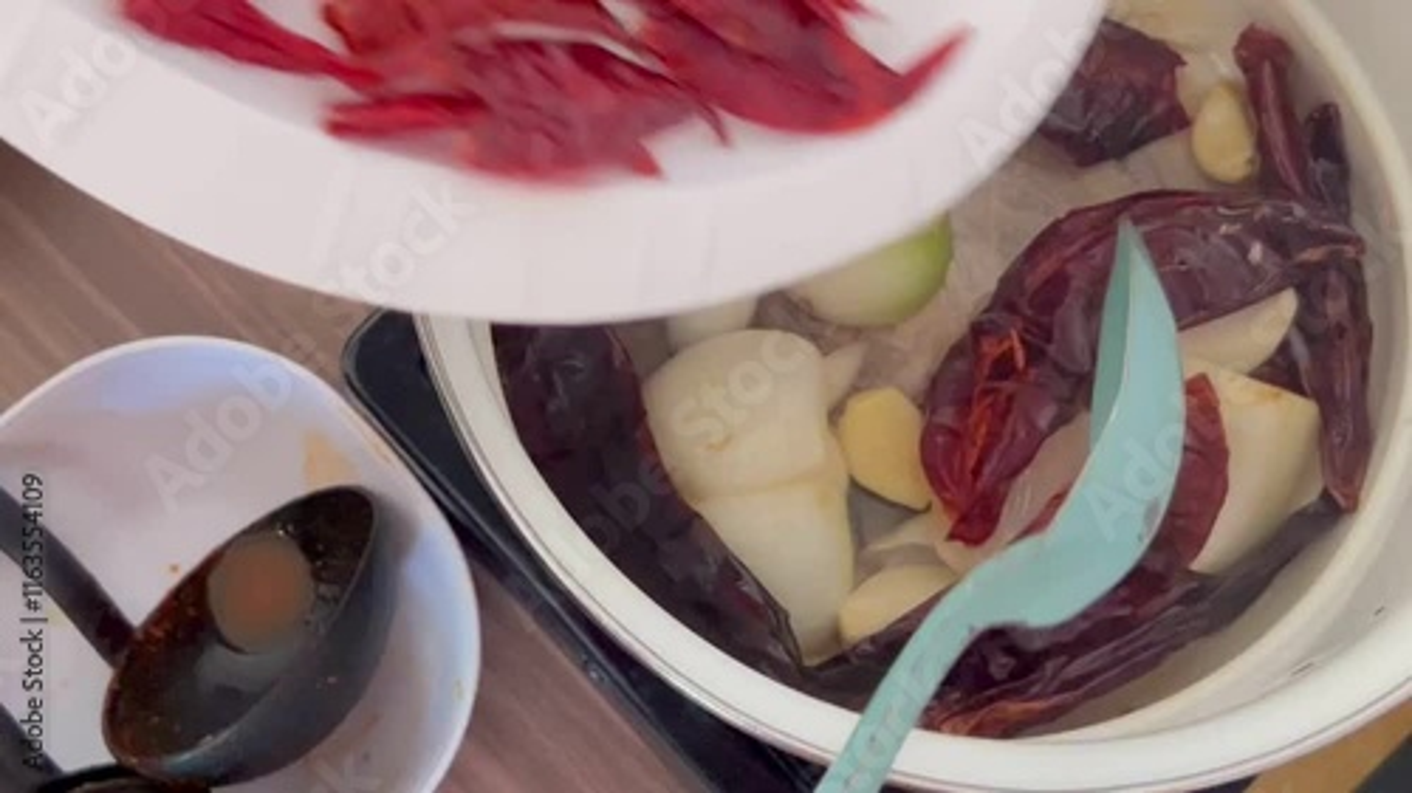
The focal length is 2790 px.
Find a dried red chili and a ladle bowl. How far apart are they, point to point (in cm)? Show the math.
Dried red chili: pixel (1334, 286), depth: about 76.9 cm
Ladle bowl: pixel (264, 684), depth: about 67.7 cm
Gap in the image plane: about 29.8 cm
Depth gap = 76.9 - 67.7 = 9.2 cm
Distance = sqrt(gap in the image plane^2 + depth gap^2) = sqrt(29.8^2 + 9.2^2) = 31.2 cm
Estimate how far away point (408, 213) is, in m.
0.56
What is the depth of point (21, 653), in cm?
71.4
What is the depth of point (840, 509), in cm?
72.6
